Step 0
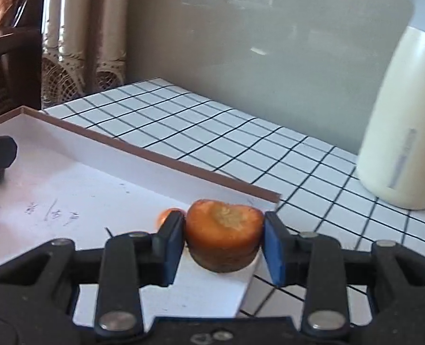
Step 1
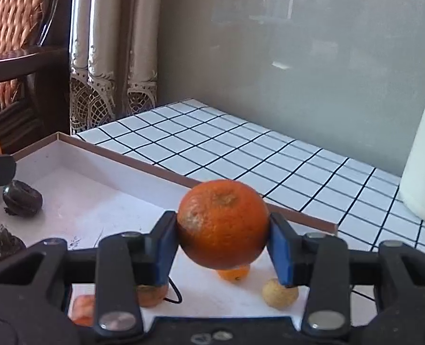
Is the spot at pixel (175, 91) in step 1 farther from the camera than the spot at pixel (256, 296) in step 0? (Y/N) Y
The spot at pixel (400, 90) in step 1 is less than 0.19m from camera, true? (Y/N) N
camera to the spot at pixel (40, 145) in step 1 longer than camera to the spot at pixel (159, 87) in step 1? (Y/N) N
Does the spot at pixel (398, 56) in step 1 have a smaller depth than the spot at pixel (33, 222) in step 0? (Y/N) N
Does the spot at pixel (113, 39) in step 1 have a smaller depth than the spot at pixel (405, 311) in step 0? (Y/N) N
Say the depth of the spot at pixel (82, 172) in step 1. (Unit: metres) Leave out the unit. 0.408
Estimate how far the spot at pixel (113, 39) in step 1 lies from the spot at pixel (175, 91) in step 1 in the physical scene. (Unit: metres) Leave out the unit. 0.177
